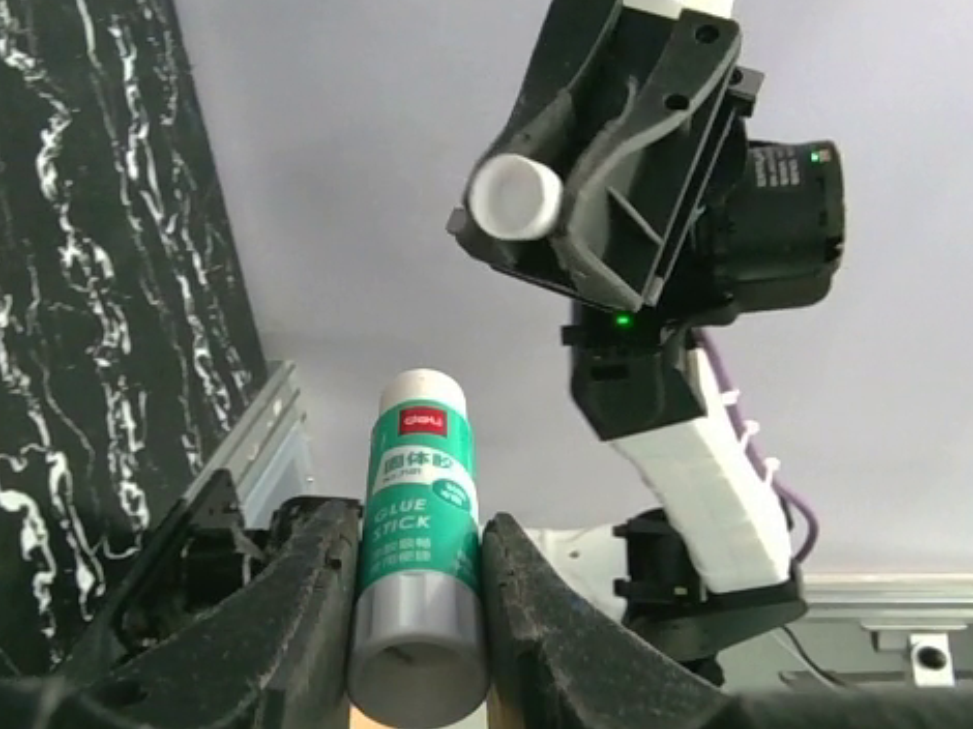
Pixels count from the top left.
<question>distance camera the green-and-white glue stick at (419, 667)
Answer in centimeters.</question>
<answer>12.1 centimeters</answer>
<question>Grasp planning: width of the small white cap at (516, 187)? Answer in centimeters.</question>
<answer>2.5 centimeters</answer>
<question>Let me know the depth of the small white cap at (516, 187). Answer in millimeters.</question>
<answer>237 millimeters</answer>
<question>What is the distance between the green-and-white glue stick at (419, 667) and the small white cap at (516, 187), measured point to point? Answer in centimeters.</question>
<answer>15.1 centimeters</answer>
